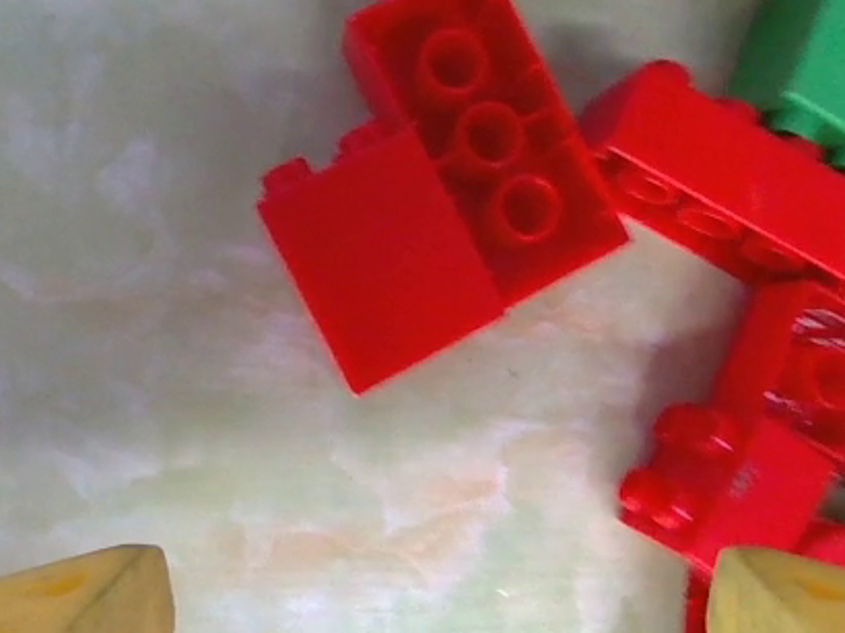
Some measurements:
The distance from the camera to the red bricks at [470, 184] is 6.3 inches.
To line the gripper up with the red bricks at [470, 184] in its own frame, it must move 0.5 inches up.
Compared with the fingertips, the red bricks at [470, 184] sits off to the side by 0.2 inches right.
